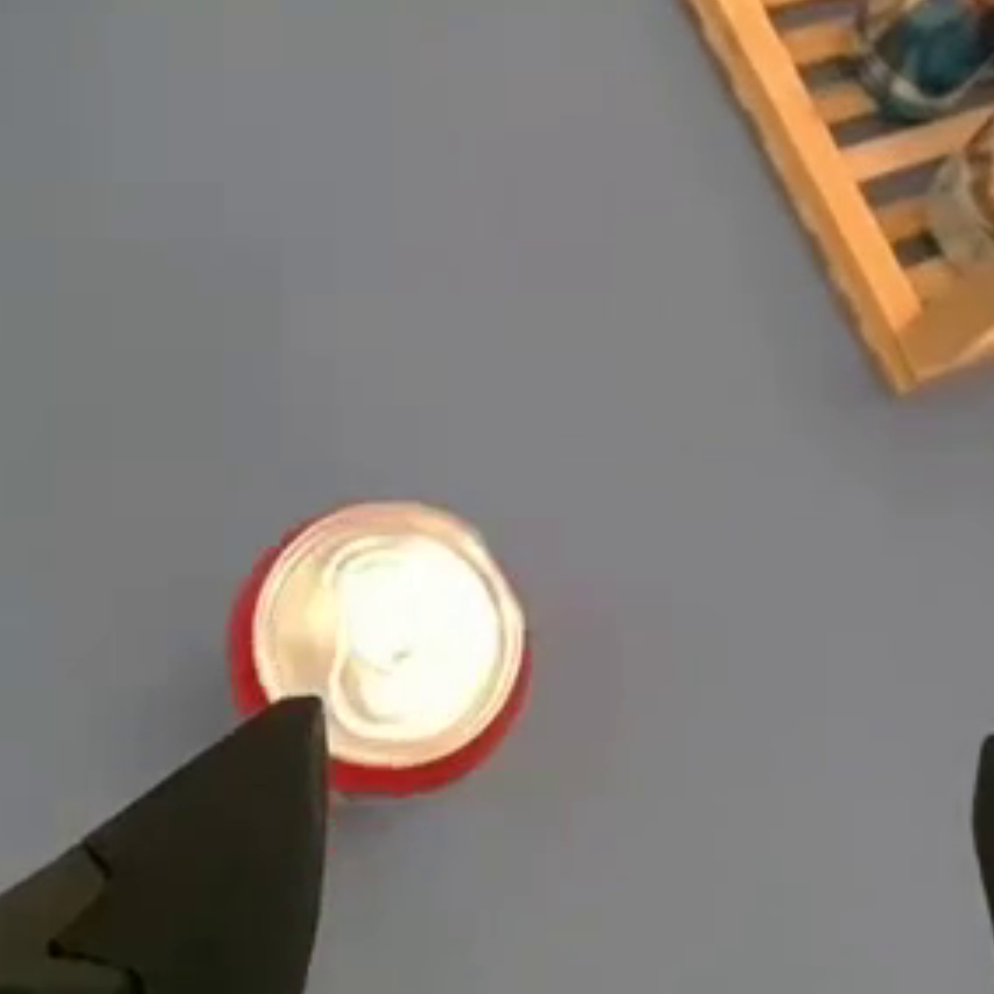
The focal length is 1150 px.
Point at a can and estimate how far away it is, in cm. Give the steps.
Location: (376, 610)
Endpoints: (232, 647), (526, 647)
Apparent size = 526 - 232 = 294 px
True size ≈ 5.9 cm
Distance = focal length × true size / apparent size = 1150 × 5.9 / 294 = 23.1 cm
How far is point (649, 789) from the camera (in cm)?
36.3
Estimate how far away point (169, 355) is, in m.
0.355
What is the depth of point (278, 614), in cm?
22.6
